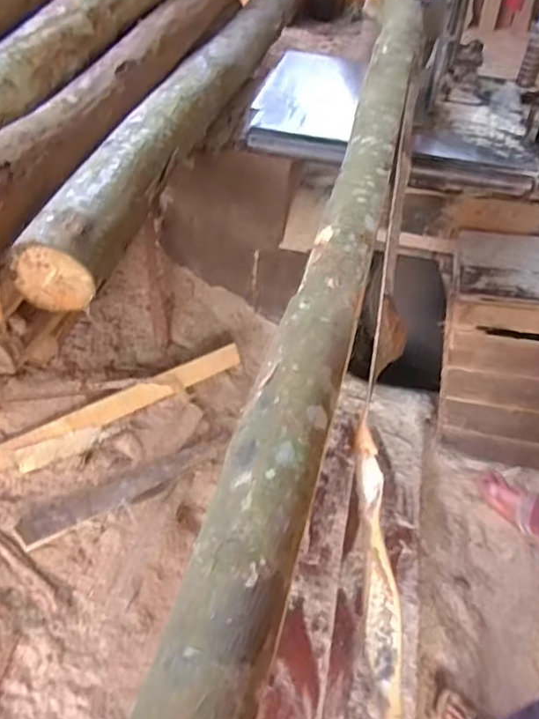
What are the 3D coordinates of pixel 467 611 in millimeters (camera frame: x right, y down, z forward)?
(504, 642, 1533)

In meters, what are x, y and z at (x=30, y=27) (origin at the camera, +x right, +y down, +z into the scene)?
(-0.531, -0.737, 1.287)

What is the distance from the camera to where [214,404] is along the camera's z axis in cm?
178.0

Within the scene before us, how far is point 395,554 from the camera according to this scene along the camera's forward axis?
1.53m

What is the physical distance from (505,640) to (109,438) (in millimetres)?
1132

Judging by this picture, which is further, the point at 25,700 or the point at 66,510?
the point at 66,510

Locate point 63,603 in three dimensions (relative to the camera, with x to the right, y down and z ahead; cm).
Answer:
(-46.3, 54.6, 134.7)

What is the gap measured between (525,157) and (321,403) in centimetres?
108.8

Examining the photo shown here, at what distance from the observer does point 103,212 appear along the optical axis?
3.386ft

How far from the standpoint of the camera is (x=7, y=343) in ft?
4.05

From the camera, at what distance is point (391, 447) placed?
1772mm

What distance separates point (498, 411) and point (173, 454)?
913 mm

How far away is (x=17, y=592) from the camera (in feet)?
4.36

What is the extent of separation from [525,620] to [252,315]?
1164mm

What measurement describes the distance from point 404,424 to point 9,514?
1.13 metres

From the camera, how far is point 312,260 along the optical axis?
1022 mm

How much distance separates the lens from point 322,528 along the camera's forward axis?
1.56 m

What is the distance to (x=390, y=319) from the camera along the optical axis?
91.8 centimetres

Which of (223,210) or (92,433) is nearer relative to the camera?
(92,433)

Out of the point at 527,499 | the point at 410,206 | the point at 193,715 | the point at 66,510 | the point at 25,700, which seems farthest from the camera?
the point at 410,206

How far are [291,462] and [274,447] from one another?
0.03 m

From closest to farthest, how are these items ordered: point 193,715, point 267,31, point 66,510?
point 193,715, point 66,510, point 267,31

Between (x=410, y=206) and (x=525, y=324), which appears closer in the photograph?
(x=525, y=324)
